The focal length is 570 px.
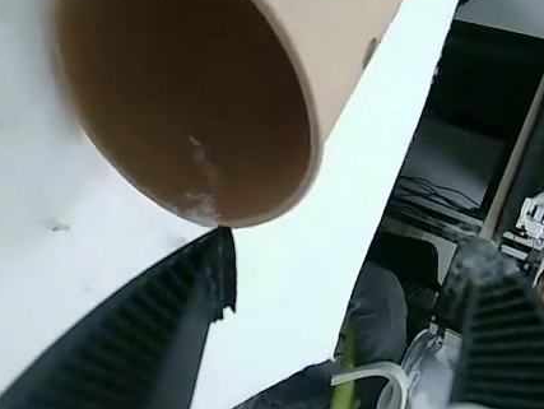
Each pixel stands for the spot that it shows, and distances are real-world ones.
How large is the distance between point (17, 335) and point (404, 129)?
0.943 feet

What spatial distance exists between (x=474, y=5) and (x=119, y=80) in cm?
236.6

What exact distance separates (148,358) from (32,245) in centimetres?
7.0

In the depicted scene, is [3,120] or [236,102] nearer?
[3,120]

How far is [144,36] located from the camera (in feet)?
0.503

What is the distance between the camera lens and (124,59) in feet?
0.495

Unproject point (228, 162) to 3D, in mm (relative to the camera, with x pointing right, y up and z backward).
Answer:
(-12, 12, -159)

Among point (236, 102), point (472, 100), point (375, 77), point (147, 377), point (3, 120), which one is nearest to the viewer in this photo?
point (147, 377)

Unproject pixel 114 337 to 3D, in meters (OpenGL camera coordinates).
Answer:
(-0.027, -0.022, -0.098)

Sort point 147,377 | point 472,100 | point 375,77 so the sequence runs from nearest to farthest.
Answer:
point 147,377
point 375,77
point 472,100

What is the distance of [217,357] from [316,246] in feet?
0.290

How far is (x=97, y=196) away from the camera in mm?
165

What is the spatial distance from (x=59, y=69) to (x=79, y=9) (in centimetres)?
1.6

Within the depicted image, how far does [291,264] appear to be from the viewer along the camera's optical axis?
0.293 meters

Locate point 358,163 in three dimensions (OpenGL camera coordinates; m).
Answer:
(0.050, 0.024, -0.330)

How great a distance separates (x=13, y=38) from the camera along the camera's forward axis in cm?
12.7

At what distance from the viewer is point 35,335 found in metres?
0.162

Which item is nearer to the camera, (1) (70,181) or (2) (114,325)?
(2) (114,325)

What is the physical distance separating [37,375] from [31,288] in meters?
0.072

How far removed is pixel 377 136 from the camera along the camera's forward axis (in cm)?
34.5

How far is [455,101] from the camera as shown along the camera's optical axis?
1366 millimetres

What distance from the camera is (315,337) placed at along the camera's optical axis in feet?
1.179
